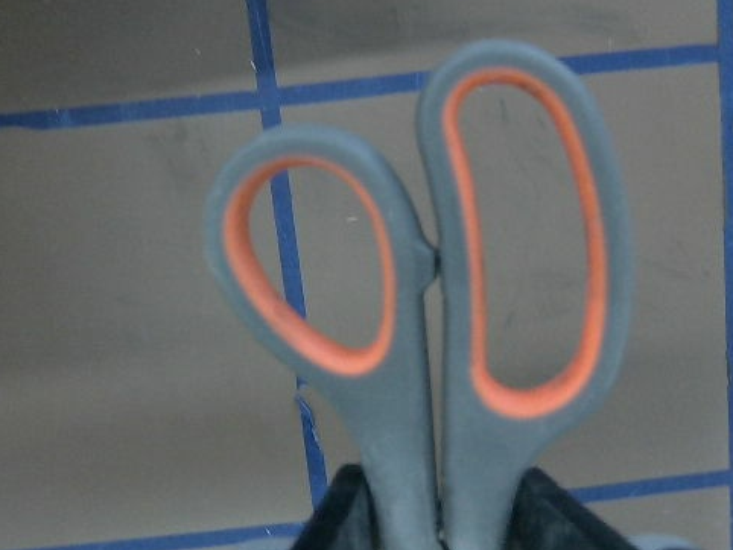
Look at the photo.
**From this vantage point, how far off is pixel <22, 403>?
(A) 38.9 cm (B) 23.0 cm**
(A)

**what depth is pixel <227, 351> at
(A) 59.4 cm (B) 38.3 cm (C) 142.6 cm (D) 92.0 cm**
(B)

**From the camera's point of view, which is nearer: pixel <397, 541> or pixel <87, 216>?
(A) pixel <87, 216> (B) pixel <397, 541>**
(B)

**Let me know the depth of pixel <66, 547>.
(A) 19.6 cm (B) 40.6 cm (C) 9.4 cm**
(B)

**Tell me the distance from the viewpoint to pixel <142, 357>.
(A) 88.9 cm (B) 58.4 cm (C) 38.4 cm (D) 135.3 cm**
(C)

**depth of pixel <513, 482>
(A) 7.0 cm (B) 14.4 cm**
(B)

